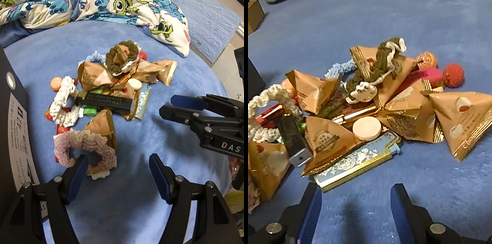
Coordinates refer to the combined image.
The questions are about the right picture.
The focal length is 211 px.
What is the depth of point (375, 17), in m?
0.358
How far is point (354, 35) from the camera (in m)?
0.326
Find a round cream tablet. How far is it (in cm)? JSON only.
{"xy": [366, 130], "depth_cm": 17.8}
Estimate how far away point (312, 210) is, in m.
0.098
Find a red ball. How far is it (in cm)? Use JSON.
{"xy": [454, 75], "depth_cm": 19.0}
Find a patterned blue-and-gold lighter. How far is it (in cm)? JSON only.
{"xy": [359, 163], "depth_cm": 16.6}
